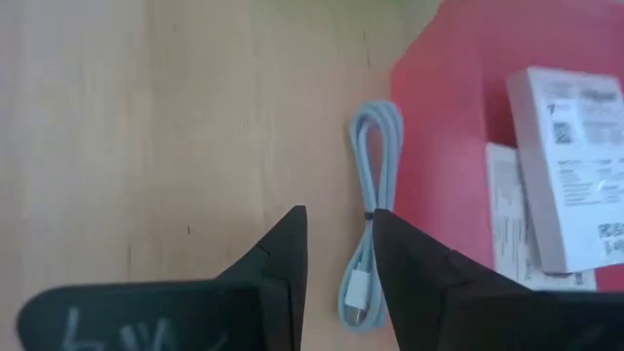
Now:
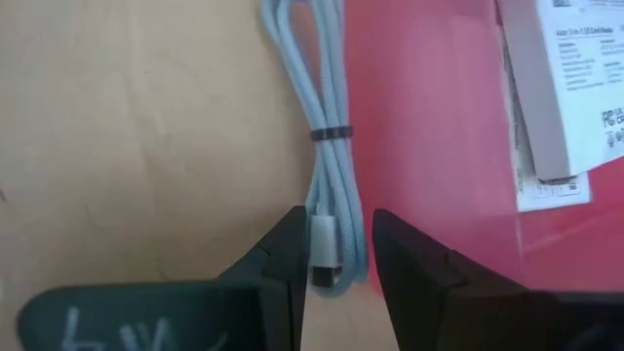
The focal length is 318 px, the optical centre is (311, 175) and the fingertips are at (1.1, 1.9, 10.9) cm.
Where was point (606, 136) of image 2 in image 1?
[604, 245]
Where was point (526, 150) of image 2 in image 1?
[535, 247]
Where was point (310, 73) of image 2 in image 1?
[373, 172]
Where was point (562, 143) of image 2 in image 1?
[561, 245]
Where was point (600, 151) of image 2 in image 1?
[598, 255]
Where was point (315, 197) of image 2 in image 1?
[358, 258]
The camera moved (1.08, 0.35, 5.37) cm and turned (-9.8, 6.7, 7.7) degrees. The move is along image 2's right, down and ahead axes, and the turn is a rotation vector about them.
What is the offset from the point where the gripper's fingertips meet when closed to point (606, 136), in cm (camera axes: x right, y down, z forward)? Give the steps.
Match in image 1: (604, 245)
Lens distortion: small
With the camera's turn undone = (604, 245) rotated by (9.8, -6.7, -7.7) degrees = (541, 153)
Shift in x = 541 - 606 = -65 px
Pixels from centre = 541 - 311 = 230 px
Depth = (focal length * move right - pixels from centre * move ahead) / shift = (318 * 1.08 - 230 * 5.37) / (-65) = (343.44 - 1235.1) / (-65) = -891.66 / (-65) = 13.7 cm
Right of the camera ~ 12.9 cm
Down from the camera ~ -1.7 cm
Offset = (right, down, depth) - fingertips = (12.9, -1.7, 13.7) - (1.1, 1.9, 10.9) = (11.8, -3.6, 2.8) cm
Would closing now pinch that exact spot? no
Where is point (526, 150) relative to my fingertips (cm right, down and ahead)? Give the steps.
Match in image 1: (535, 247)
Lens distortion: small
With the camera's turn undone = (535, 247) rotated by (9.8, -6.7, -7.7) degrees = (484, 163)
Shift in x = 484 - 526 = -42 px
Pixels from centre = 484 - 311 = 173 px
Depth = (focal length * move right - pixels from centre * move ahead) / shift = (318 * 1.08 - 173 * 5.37) / (-42) = (343.44 - 929.01) / (-42) = -585.57 / (-42) = 13.9 cm
Right of the camera = (x - centre x) * depth / focal length = (526 - 311) * 13.9 / 318 = 9.4 cm
Down from the camera = (y - centre y) * depth / focal length = (150 - 175) * 13.9 / 318 = -1.1 cm
Offset = (right, down, depth) - fingertips = (9.4, -1.1, 13.9) - (1.1, 1.9, 10.9) = (8.3, -3.0, 3.0) cm
Would closing now pinch that exact spot? no
